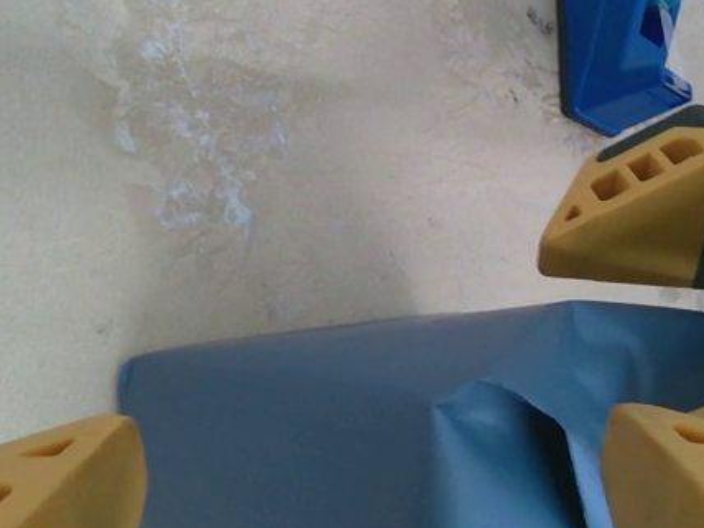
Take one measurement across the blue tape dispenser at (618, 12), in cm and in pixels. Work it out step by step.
True span ≈ 8.2 cm
Edges: (556, 15), (680, 11)
Span in the image = sqrt((680 - 556)^2 + (15 - 11)^2) = 124 px
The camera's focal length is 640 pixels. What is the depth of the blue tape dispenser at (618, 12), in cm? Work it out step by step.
Depth = focal length * true span / span in the image = 640 * 8.2 / 124 = 42.3 cm
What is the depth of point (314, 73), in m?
0.308
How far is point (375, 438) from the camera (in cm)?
12.6
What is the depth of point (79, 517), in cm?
7.6
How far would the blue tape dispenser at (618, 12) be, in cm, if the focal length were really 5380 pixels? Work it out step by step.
Depth = focal length * true span / span in the image = 5380 * 8.2 / 124 = 355.8 cm
